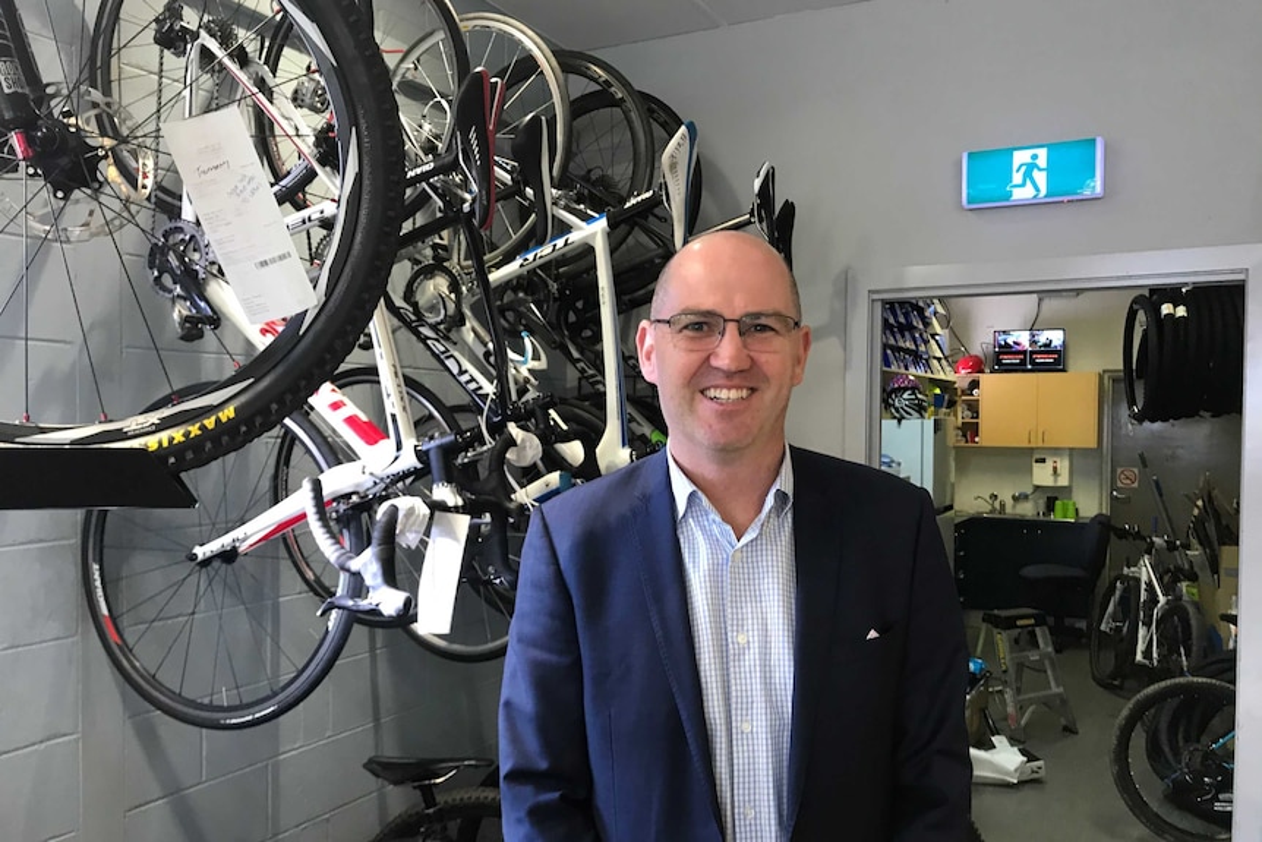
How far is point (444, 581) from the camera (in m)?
1.588
